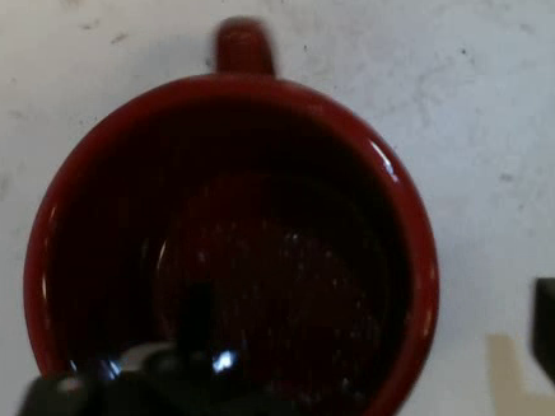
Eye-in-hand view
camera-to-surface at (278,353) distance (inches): 9.7
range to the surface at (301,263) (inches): 9.7
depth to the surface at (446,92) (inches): 10.5
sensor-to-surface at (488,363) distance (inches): 10.0
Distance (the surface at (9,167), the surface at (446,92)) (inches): 6.3
